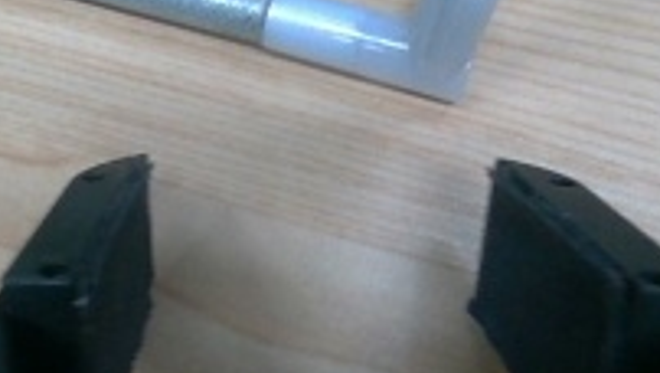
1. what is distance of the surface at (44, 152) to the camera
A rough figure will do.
Approx. 0.12 m
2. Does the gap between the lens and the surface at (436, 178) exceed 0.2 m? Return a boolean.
False
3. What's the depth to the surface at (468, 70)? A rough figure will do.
Approx. 0.12 m
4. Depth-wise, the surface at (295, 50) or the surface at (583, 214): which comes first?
The surface at (583, 214)
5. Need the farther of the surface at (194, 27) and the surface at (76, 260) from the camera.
The surface at (194, 27)
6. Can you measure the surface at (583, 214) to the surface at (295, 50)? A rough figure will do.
Approx. 0.06 m
